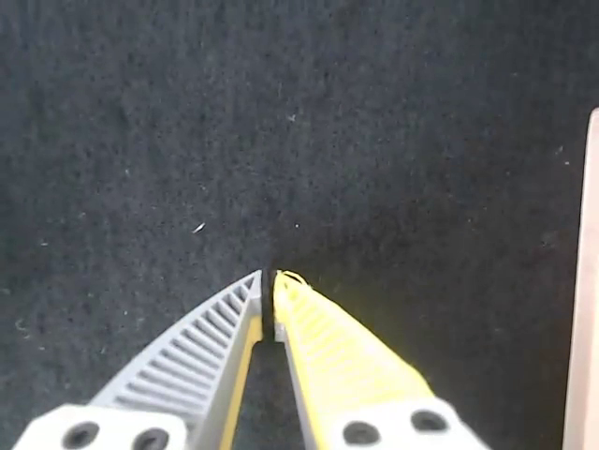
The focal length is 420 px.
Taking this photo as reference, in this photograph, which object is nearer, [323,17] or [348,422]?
[348,422]

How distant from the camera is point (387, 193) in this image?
0.408 ft

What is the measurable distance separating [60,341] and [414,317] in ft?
0.35

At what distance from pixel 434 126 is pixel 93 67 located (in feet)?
0.33

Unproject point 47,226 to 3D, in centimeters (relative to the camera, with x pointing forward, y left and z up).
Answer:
(13.0, 7.3, -0.2)

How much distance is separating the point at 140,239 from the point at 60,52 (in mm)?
60

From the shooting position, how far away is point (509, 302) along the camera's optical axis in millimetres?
125

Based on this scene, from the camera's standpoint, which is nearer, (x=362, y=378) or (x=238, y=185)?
(x=362, y=378)

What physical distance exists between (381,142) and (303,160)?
23 mm

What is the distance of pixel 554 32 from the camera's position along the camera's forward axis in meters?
0.12

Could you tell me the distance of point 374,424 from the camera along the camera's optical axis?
0.07 metres

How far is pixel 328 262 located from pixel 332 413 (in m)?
0.05

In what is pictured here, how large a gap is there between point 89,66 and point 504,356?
14.9cm

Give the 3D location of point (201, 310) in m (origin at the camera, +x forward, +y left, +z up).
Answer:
(0.106, 0.022, -0.023)

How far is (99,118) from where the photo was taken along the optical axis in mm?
127

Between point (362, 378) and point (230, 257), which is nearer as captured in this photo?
point (362, 378)

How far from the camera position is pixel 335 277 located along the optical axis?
127 millimetres

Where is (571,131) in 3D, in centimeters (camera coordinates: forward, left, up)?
(12.1, -8.0, 2.5)

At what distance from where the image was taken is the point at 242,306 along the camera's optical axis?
0.361ft

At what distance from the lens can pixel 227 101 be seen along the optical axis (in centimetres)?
12.5

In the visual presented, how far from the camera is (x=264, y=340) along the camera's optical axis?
127 mm
